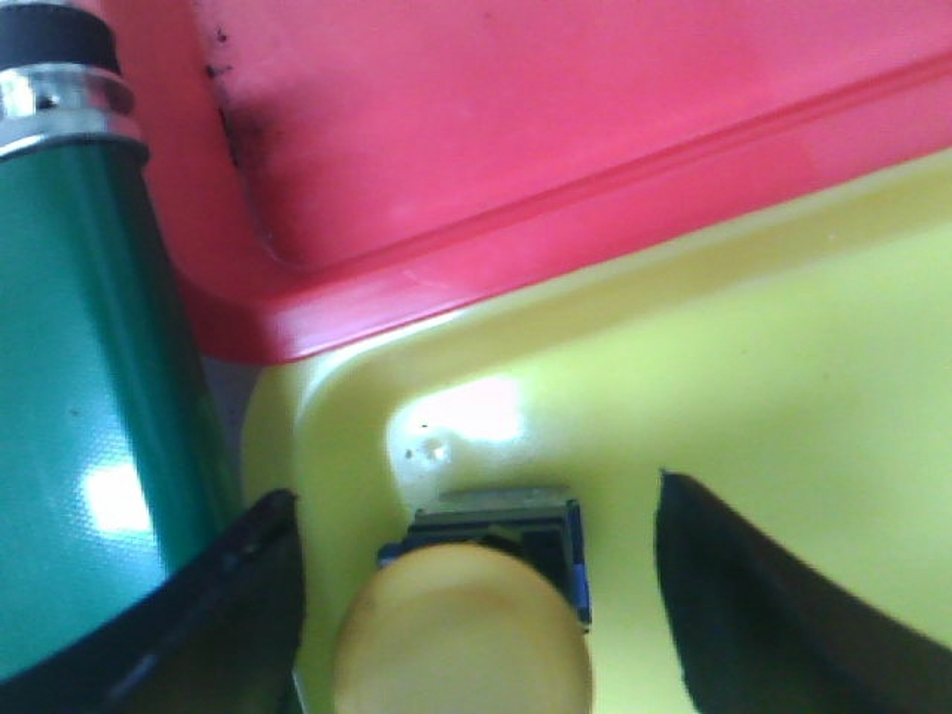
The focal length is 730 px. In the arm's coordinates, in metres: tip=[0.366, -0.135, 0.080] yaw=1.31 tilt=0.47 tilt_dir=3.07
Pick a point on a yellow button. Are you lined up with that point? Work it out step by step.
Yellow button: pixel (457, 631)
Going straight down, the gripper lands at: (490, 540)
Error right in the picture ≈ -0.003 m
Error up in the picture ≈ -0.010 m
Picture right, in the arm's axes = (cos(yaw), sin(yaw)) = (cos(1.31), sin(1.31)) = (0.258, 0.966)
Picture up, in the arm's axes = (-sin(yaw), cos(yaw)) = (-0.966, 0.258)
Move = error right × picture right + error up × picture up = -0.003 × (0.258, 0.966) + (-0.010) × (-0.966, 0.258) = (0.009, -0.005) m
New position = tip + move = (0.366, -0.135) + (0.009, -0.005) = (0.375, -0.140) m
Distance to move = √(0.009² + (-0.005)²) = 0.010 m
Lined up (within 0.02 m)? 0.010 < 0.02, so yes
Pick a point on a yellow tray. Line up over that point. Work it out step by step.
Yellow tray: pixel (765, 356)
Going straight down, the gripper lands at: (490, 540)
Error right in the picture ≈ 0.061 m
Error up in the picture ≈ 0.032 m
Picture right, in the arm's axes = (cos(yaw), sin(yaw)) = (cos(1.31), sin(1.31)) = (0.258, 0.966)
Picture up, in the arm's axes = (-sin(yaw), cos(yaw)) = (-0.966, 0.258)
Move = error right × picture right + error up × picture up = 0.061 × (0.258, 0.966) + 0.032 × (-0.966, 0.258) = (-0.015, 0.067) m
New position = tip + move = (0.366, -0.135) + (-0.015, 0.067) = (0.351, -0.068) m
Distance to move = √((-0.015)² + 0.067²) = 0.069 m
Lined up to begin with (within 0.02 m)? 0.069 ≥ 0.02, so no
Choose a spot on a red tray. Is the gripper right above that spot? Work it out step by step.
Red tray: pixel (438, 155)
Going straight down, the gripper lands at: (490, 540)
Error right in the picture ≈ -0.017 m
Error up in the picture ≈ 0.086 m
Picture right, in the arm's axes = (cos(yaw), sin(yaw)) = (cos(1.31), sin(1.31)) = (0.258, 0.966)
Picture up, in the arm's axes = (-sin(yaw), cos(yaw)) = (-0.966, 0.258)
Move = error right × picture right + error up × picture up = -0.017 × (0.258, 0.966) + 0.086 × (-0.966, 0.258) = (-0.087, 0.006) m
New position = tip + move = (0.366, -0.135) + (-0.087, 0.006) = (0.279, -0.129) m
Distance to move = √((-0.087)² + 0.006²) = 0.087 m
Lined up (within 0.02 m)? 0.087 ≥ 0.02, so no
